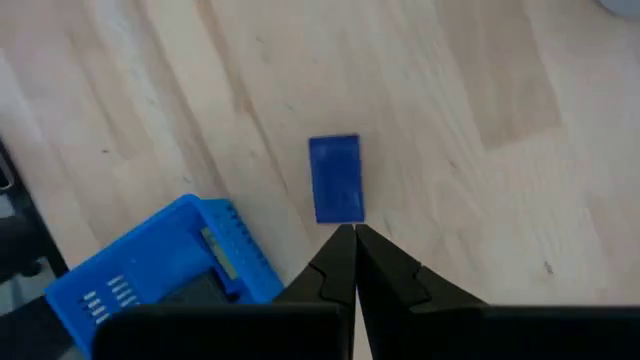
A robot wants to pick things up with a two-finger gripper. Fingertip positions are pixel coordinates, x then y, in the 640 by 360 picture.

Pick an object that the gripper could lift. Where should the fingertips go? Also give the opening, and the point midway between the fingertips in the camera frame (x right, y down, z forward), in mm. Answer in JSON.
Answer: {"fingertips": [[300, 179], [378, 175]], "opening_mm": 56, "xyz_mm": [12, -4, 232]}

